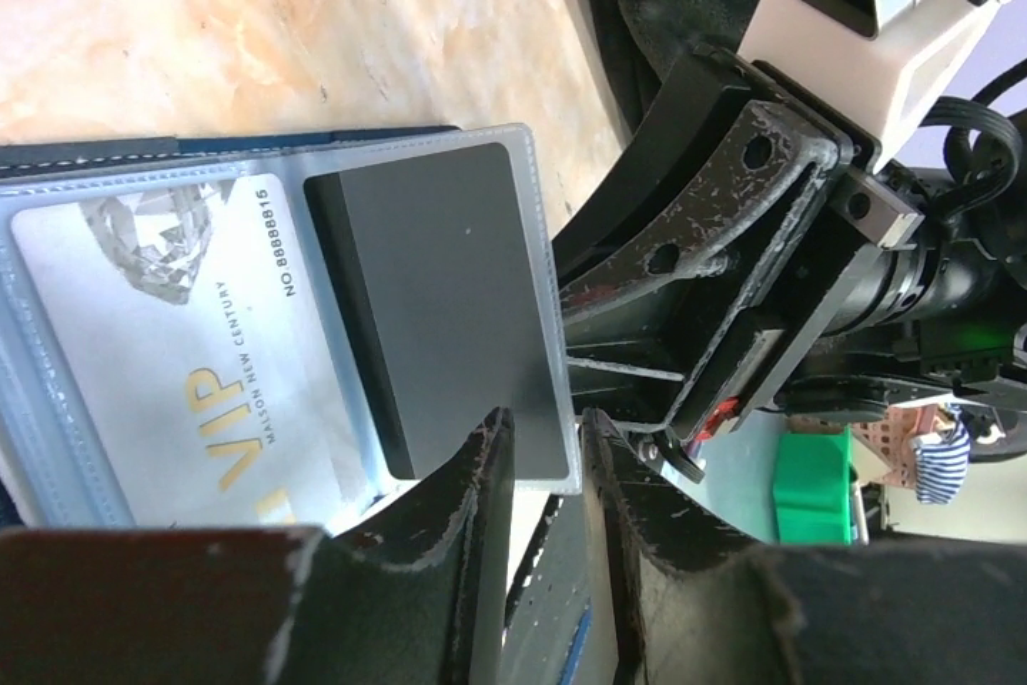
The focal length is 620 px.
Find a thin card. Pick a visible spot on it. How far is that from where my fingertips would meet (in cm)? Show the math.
Where the fingertips would meet: pixel (546, 423), depth ≈ 14.9 cm
Thin card: pixel (169, 267), depth ≈ 12.1 cm
Ahead = object depth − fingertip depth = 12.1 − 14.9 = -2.8 cm
Right of the fingertips ≈ -7.5 cm
Down from the fingertips ≈ -3.4 cm
Total distance = √(ahead² + right² + down²) = √((-2.8)² + (-7.5)² + (-3.4)²) = 8.7 cm
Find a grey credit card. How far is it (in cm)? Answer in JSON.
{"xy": [432, 267], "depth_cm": 14.4}
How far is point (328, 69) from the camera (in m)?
0.168
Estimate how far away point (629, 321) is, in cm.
17.9
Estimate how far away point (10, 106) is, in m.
0.107
